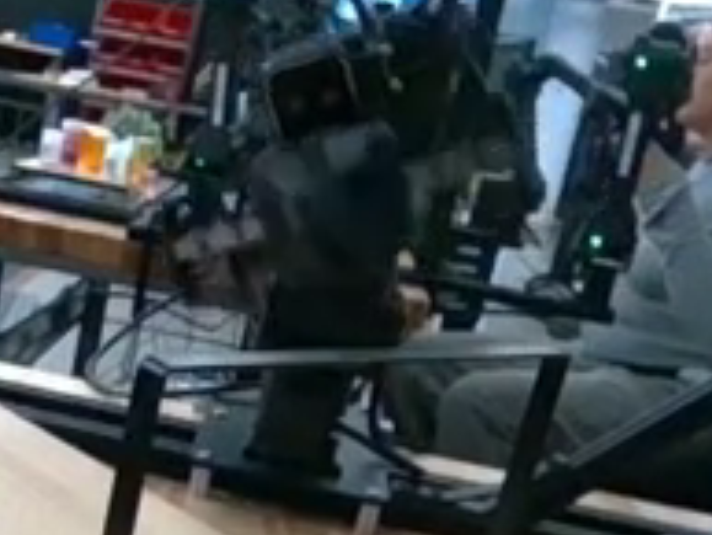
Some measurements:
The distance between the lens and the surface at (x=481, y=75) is 0.647 metres.
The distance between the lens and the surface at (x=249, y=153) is 0.672 metres.
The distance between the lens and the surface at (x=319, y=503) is 0.738 metres.
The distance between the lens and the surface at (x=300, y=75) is 0.641 metres.
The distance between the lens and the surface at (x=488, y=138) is 0.647 metres.
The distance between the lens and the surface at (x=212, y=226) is 0.690 metres.
